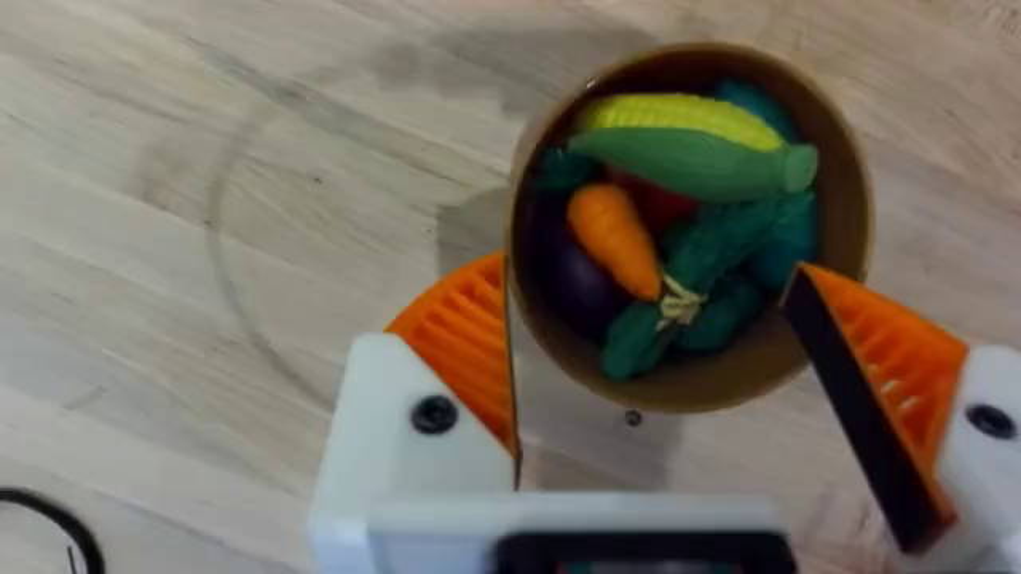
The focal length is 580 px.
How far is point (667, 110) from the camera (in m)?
0.206
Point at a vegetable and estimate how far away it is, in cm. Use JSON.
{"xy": [603, 220], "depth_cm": 22.9}
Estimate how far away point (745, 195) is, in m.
0.197
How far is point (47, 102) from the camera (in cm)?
32.0
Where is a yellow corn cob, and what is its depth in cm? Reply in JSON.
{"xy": [635, 110], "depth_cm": 21.0}
